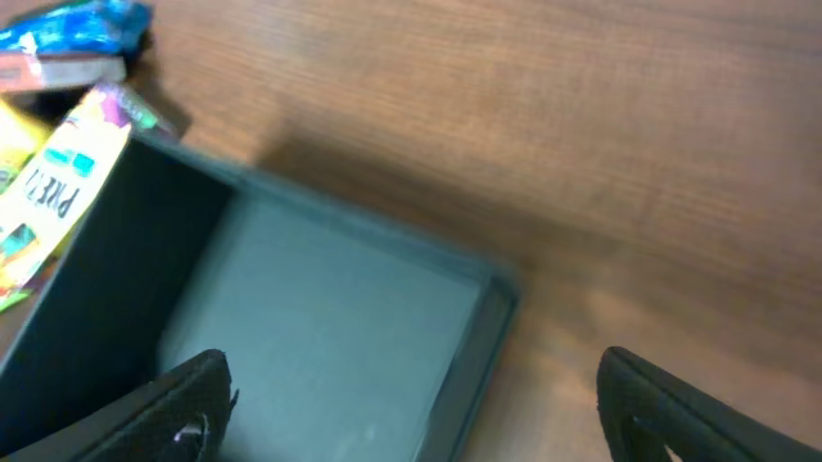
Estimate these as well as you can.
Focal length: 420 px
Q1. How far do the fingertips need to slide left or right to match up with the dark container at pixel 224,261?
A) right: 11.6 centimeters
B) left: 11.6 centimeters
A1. B

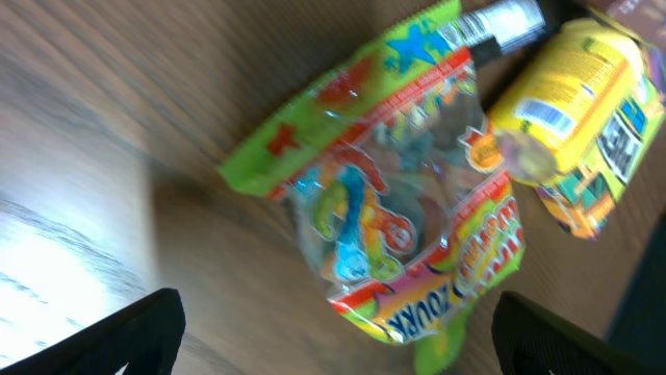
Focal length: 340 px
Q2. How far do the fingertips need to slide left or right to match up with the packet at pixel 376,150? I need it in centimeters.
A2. right: 2.0 centimeters

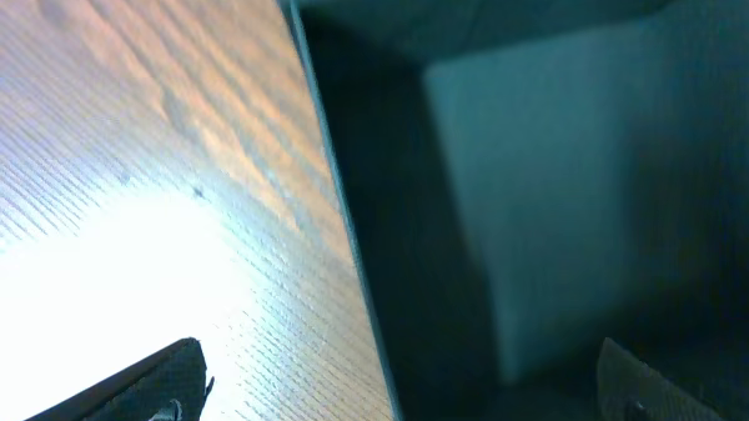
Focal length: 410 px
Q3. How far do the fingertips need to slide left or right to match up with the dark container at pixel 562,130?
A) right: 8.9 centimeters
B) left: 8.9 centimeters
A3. A

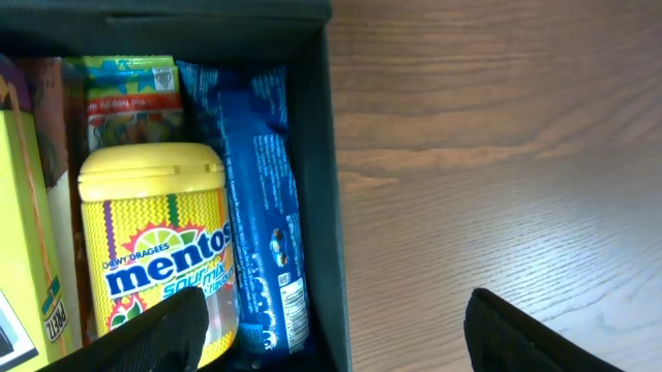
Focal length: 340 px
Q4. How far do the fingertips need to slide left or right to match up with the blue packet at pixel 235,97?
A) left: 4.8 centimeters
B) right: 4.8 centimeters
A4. A

